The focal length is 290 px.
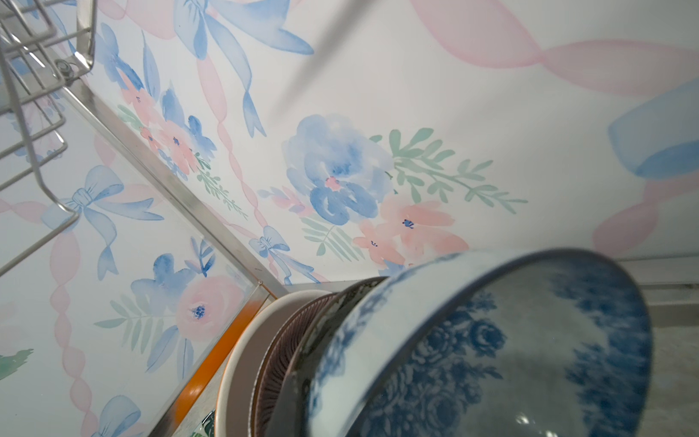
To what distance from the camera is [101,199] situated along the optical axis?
19.87 inches

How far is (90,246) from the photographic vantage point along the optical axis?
479mm

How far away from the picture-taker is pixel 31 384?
1.294 ft

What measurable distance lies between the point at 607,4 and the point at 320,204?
0.967ft

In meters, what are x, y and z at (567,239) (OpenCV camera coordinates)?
(0.174, 0.017, 0.257)

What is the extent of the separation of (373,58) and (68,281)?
601mm

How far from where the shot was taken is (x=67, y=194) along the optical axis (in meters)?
0.47

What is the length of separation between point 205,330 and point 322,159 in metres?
0.47

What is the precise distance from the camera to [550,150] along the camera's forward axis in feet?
0.74

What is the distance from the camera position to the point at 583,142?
21.3cm

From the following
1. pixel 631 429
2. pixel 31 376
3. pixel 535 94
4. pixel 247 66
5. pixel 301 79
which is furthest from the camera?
pixel 31 376

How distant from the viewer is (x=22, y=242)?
41.9 cm

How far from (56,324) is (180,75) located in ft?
1.47

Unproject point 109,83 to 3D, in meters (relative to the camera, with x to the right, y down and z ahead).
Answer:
(-0.423, -0.223, 0.463)

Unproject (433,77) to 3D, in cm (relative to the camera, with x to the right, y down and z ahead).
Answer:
(6.0, -9.9, 22.9)

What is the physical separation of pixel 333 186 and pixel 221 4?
0.21 m

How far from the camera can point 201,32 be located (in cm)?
30.5

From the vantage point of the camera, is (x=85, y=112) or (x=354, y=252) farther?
(x=85, y=112)

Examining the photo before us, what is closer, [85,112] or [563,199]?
[563,199]

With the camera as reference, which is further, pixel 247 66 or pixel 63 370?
pixel 63 370

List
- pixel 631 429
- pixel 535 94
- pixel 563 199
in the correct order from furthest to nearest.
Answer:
pixel 563 199 > pixel 535 94 > pixel 631 429

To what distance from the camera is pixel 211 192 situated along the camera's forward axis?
21.23 inches

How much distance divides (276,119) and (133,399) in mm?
546
